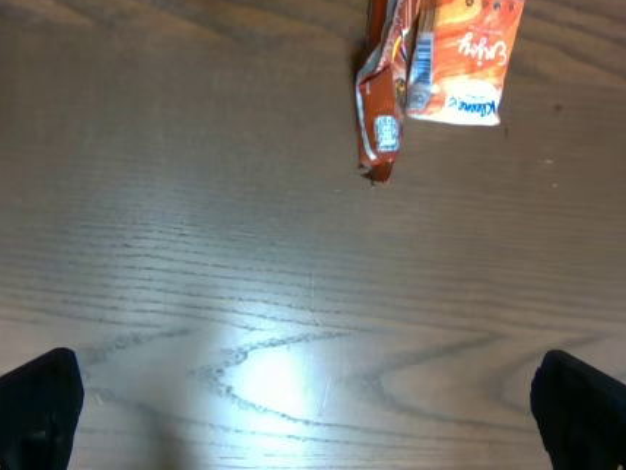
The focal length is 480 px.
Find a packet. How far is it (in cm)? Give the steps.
Pixel: (469, 22)
Edge pixels: (415, 48), (507, 65)
Apparent size = √((507 - 415)² + (65 - 48)²) = 94 px
Real size ≈ 5.3 cm
Distance from the camera = focal length × real size / apparent size = 480 × 5.3 / 94 = 27.1 cm
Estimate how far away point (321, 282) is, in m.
0.31
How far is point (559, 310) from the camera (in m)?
0.34
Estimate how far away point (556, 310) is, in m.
0.34
